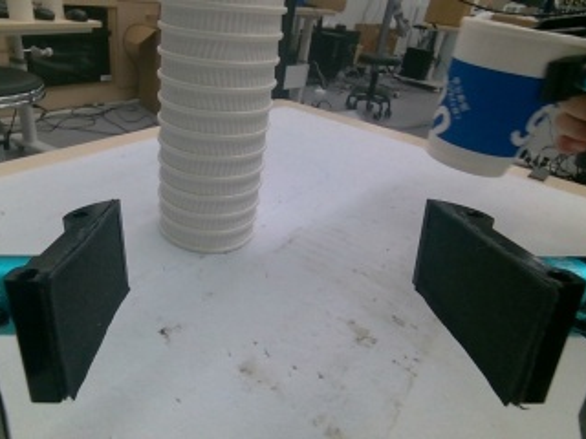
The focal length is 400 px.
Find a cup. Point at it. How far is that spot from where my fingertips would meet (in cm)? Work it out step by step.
Where the fingertips would meet: pixel (270, 245), depth: about 11.4 cm
Cup: pixel (491, 112), depth: about 25.9 cm
Ahead = object depth - fingertip depth = 25.9 - 11.4 = 14.5 cm
Right of the fingertips: about 15.8 cm
Down from the fingertips: about -7.8 cm
Total distance = sqrt(ahead^2 + right^2 + down^2) = sqrt(14.5^2 + 15.8^2 + (-7.8)^2) = 22.8 cm
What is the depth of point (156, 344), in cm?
21.7
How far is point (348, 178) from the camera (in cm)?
44.4
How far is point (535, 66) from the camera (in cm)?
24.2
